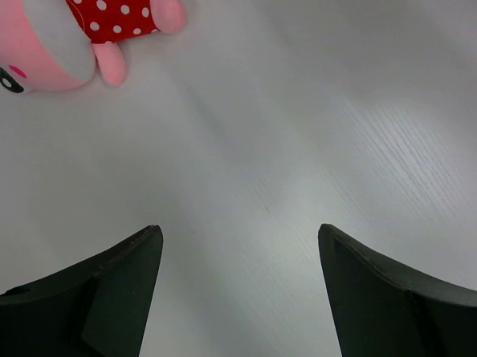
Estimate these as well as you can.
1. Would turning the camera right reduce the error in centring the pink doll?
no
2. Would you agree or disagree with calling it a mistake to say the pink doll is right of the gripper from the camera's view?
agree
